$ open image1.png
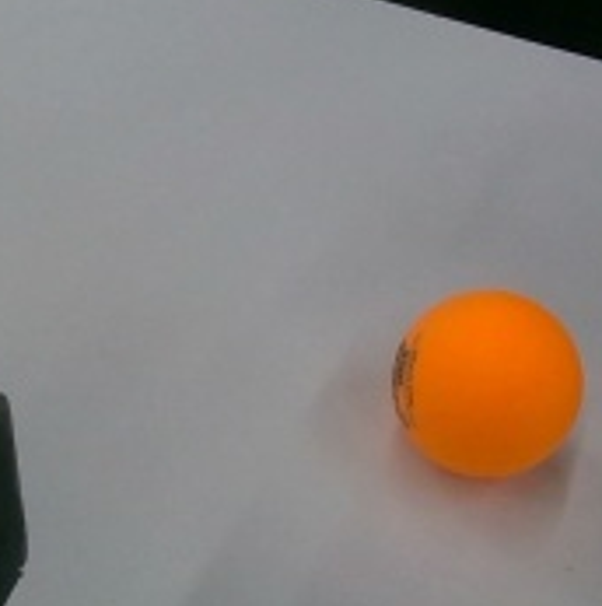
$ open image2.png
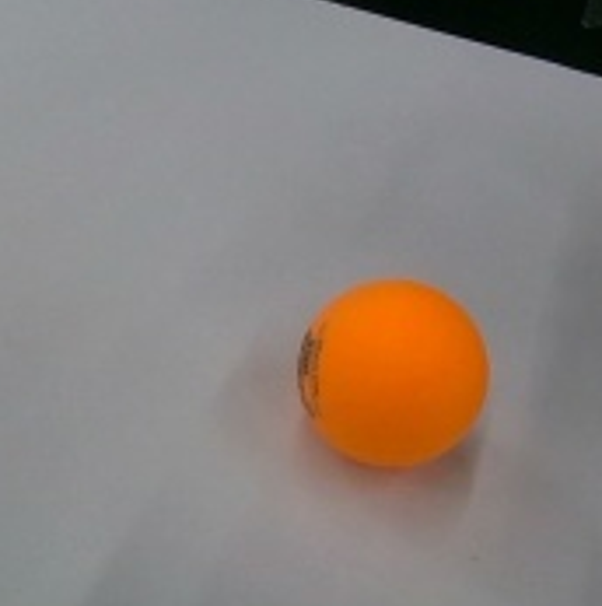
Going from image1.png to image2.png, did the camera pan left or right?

right

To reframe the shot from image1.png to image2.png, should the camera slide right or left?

right

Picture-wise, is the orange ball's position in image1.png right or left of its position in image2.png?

right

